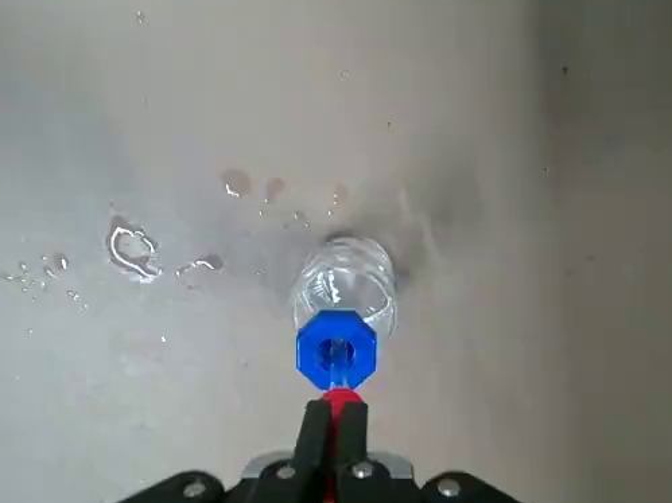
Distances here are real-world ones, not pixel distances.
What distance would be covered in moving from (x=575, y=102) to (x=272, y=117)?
0.567 ft

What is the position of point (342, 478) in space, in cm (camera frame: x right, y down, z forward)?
(0.2, 4.6, 10.7)

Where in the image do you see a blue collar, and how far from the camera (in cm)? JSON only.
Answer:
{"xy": [336, 350], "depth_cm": 21.7}

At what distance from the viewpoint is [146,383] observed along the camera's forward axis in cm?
35.6

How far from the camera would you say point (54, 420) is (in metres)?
0.370

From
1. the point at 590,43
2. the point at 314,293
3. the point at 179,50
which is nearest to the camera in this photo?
the point at 314,293

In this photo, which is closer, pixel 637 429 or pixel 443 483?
pixel 443 483

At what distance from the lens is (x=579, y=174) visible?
295 millimetres

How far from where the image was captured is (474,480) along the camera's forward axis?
0.102 meters

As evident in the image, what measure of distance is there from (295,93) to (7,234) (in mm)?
203

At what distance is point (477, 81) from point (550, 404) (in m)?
0.211

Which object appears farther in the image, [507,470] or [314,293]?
[507,470]

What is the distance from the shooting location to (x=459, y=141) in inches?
11.68

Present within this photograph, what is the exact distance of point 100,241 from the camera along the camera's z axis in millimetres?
333

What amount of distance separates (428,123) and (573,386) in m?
0.194

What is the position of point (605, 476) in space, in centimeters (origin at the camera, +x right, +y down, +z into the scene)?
(18.4, 15.4, 34.5)

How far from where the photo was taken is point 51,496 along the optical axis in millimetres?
388

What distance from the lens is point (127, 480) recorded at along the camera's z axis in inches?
14.89
